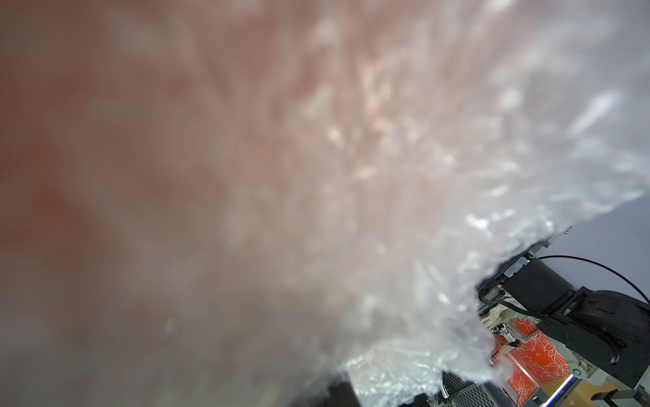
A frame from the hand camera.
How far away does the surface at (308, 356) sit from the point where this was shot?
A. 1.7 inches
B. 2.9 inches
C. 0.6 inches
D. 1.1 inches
B. 2.9 inches
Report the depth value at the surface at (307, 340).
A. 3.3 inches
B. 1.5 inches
A. 3.3 inches
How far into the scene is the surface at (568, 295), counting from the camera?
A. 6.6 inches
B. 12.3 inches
B. 12.3 inches
